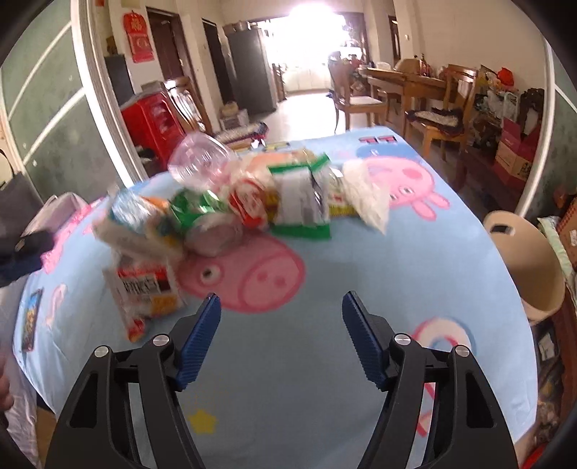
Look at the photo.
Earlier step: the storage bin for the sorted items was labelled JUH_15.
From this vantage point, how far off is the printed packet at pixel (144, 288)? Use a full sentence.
The distance from the camera to the printed packet at pixel (144, 288) comes out to 7.4 inches.

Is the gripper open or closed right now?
It is open.

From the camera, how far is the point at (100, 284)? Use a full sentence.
In camera coordinates, the point at (100, 284) has a depth of 10.2 inches.

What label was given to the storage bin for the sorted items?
The storage bin was labelled JUH_15.

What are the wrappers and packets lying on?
They are lying on a light blue surface with pink and yellow cartoon prints.

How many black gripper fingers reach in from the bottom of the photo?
There are two black gripper fingers.

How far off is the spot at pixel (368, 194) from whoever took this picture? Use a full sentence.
Measured from the camera, the spot at pixel (368, 194) is 8.4 inches away.

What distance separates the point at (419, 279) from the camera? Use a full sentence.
The picture puts the point at (419, 279) at a depth of 7.3 inches.

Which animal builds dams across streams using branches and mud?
The beaver

